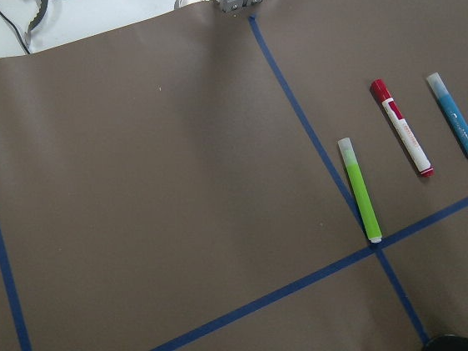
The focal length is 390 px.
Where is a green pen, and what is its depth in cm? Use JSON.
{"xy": [372, 229], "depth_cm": 46.1}
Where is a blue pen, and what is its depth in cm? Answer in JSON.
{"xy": [448, 105], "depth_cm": 53.1}
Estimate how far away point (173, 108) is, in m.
0.506
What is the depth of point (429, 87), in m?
0.550
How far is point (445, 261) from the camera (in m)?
0.467
